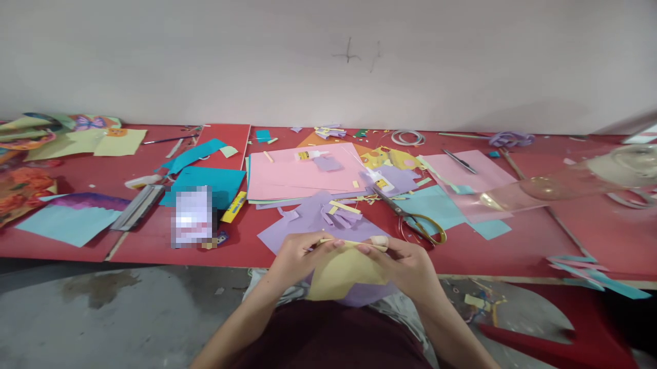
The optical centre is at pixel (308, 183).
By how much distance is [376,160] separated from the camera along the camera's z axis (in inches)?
18.89

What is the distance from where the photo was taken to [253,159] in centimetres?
47.9

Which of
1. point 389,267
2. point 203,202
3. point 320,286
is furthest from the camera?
point 203,202

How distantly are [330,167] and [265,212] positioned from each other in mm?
235

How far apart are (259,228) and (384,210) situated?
0.298 m

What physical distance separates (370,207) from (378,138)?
0.318m

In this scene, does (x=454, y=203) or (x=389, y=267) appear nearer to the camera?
(x=389, y=267)

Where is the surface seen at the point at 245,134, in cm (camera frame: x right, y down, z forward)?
(-20.9, -21.6, 53.5)

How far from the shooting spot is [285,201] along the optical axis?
396mm

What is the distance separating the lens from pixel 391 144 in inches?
20.44

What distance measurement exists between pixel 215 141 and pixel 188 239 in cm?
37.1

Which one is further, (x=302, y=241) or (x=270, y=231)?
(x=270, y=231)

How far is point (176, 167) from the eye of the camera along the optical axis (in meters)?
0.455

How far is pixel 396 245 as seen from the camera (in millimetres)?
217

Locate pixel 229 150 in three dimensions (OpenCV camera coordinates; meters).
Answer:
(-0.238, -0.130, 0.487)

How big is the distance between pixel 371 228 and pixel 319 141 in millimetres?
366

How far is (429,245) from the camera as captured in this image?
34.1cm

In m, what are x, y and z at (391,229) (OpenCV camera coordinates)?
(0.186, 0.137, 0.359)

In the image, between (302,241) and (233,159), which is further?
(233,159)

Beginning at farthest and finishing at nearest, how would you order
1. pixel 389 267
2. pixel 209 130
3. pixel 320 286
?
pixel 209 130, pixel 320 286, pixel 389 267

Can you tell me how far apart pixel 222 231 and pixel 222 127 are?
1.461ft

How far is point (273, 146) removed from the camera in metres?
0.512

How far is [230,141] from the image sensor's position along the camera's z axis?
0.510 metres
